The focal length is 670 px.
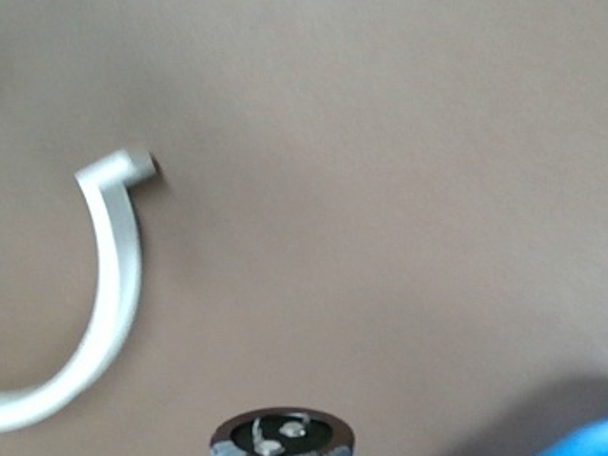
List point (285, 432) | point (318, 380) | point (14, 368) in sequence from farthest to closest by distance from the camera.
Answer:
1. point (14, 368)
2. point (318, 380)
3. point (285, 432)

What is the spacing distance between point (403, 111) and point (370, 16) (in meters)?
0.041

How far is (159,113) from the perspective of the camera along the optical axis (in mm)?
306

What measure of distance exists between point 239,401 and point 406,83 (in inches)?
6.43

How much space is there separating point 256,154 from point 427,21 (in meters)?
0.091

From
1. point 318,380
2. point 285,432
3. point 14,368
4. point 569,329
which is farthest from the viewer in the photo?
point 14,368

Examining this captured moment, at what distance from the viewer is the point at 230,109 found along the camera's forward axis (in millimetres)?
301

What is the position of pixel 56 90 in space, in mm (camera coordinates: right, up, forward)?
(-112, 61, 312)

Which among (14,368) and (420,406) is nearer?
(420,406)

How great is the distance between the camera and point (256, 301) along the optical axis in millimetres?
308

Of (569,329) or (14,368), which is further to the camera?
(14,368)

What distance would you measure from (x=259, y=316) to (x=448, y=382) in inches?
3.59

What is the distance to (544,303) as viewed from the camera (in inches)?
11.31

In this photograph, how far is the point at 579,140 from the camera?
0.279 metres

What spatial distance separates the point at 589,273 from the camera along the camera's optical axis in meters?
0.283

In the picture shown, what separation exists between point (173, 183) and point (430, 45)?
12.7 centimetres

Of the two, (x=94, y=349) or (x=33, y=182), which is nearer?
(x=94, y=349)

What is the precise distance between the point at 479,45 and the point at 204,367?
0.188 meters

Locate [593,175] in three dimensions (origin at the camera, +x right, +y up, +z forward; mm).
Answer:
(121, 22, 279)

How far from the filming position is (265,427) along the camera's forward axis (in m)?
0.139

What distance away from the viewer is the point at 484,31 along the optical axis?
281 mm

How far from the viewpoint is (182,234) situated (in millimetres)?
310

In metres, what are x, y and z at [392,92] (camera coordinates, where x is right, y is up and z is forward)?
(0.038, 0.057, 0.289)
